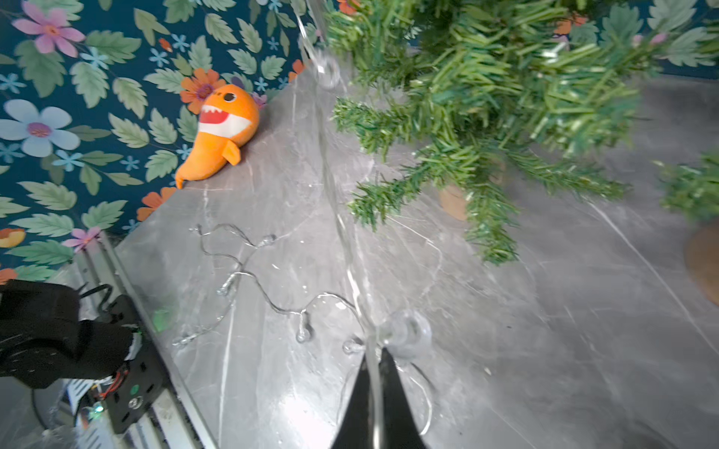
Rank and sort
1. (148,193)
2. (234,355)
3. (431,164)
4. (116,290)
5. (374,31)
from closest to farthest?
(374,31)
(431,164)
(234,355)
(116,290)
(148,193)

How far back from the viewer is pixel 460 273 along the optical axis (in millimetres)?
310

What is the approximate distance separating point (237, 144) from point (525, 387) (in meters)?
0.59

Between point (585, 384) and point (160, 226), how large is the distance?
69.9 centimetres

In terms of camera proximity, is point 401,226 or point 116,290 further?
point 116,290

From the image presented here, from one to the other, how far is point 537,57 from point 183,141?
711 mm

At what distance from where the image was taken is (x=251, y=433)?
28.2 centimetres

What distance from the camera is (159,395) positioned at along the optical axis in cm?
32.9

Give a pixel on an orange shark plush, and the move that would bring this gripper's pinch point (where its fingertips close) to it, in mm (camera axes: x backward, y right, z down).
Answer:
(222, 128), offset (-402, -295, -216)

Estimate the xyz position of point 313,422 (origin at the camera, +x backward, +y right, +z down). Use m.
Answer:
(-0.271, -0.062, 0.205)

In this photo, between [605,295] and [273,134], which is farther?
[273,134]

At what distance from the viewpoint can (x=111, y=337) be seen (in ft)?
1.11

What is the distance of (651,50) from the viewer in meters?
0.16

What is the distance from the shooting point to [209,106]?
494 millimetres

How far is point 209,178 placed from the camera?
0.55 m

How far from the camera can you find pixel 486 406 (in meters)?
0.24

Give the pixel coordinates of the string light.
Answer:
(330, 183)

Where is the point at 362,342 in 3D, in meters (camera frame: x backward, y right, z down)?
(-0.299, -0.010, 0.138)

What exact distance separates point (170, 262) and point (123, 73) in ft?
1.16
